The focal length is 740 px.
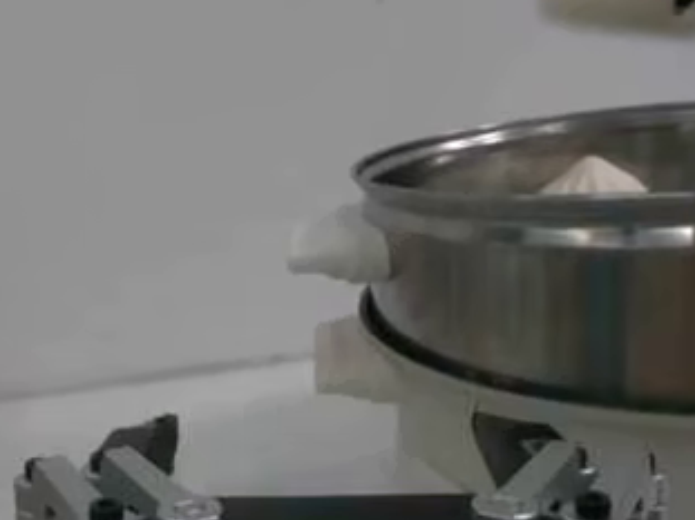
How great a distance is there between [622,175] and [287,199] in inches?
12.64

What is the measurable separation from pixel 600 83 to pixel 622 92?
2.4 centimetres

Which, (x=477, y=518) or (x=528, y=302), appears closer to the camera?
(x=477, y=518)

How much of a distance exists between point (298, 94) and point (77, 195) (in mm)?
218

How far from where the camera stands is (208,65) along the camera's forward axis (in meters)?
0.632

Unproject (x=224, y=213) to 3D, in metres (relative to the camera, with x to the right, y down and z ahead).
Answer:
(-0.114, -0.043, 0.668)

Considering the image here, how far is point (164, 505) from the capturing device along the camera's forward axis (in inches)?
6.31

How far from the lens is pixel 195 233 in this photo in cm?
66.8

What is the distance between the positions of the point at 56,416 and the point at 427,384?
0.448 metres

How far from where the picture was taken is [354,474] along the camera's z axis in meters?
0.504

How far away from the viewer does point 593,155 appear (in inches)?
18.52

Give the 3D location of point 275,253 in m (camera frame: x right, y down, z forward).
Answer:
(-0.068, -0.006, 0.684)

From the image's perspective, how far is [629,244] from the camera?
0.775 ft

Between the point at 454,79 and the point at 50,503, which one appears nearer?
the point at 50,503

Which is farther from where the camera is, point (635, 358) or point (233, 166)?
point (233, 166)

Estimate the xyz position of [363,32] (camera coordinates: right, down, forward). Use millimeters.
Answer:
(12, -199, 644)

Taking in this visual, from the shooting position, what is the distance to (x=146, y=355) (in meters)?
0.691

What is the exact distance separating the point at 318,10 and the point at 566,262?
0.453 metres

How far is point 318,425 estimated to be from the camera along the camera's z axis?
577 millimetres

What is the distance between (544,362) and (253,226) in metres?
0.445

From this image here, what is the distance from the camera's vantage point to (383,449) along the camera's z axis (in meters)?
0.530

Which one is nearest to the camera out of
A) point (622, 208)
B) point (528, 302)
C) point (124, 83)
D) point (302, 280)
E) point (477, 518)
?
point (477, 518)

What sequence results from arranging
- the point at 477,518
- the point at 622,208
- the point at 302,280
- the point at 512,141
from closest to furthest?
the point at 477,518
the point at 622,208
the point at 512,141
the point at 302,280
